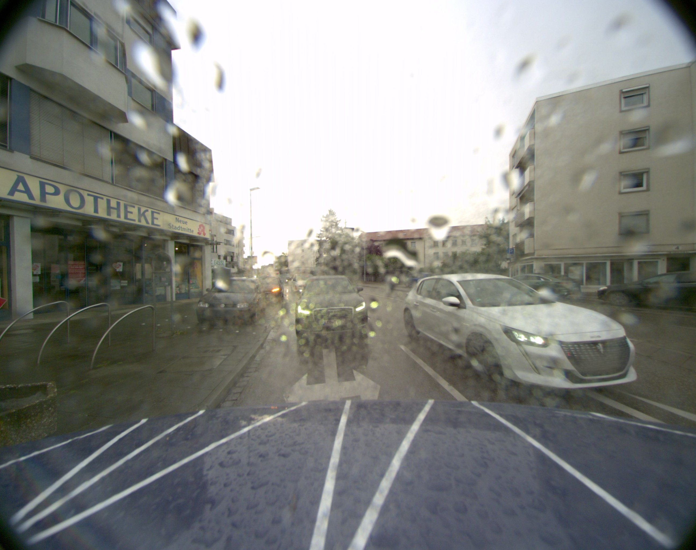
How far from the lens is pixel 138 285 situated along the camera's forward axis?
35.9ft

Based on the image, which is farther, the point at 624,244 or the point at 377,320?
the point at 624,244

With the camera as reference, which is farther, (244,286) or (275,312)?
(275,312)

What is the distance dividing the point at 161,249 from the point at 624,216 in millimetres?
28143

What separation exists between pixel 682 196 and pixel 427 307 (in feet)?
74.9

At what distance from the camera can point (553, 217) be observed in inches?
708

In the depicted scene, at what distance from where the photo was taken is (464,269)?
34988 millimetres

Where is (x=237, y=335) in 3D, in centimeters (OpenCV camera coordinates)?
(-309, 161, 677)

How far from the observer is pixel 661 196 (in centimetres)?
1579

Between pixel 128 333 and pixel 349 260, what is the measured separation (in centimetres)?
4095

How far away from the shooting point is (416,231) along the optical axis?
58.3 metres

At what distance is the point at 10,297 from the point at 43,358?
4.75 m

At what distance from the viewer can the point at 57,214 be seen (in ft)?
25.8

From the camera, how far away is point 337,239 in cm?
4538

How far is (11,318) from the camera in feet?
23.1

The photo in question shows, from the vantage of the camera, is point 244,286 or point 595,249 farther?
point 595,249

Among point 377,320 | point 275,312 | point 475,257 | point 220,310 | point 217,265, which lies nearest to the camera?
point 220,310

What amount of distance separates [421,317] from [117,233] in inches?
468

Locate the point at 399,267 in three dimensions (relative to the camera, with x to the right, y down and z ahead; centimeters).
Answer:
(778, -156, 3777)

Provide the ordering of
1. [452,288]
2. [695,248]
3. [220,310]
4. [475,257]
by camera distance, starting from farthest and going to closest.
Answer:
[475,257] → [695,248] → [220,310] → [452,288]

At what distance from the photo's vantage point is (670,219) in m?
15.7

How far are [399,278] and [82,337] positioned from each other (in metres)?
32.8

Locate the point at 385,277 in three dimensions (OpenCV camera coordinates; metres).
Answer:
(5.35, -0.02, 36.67)
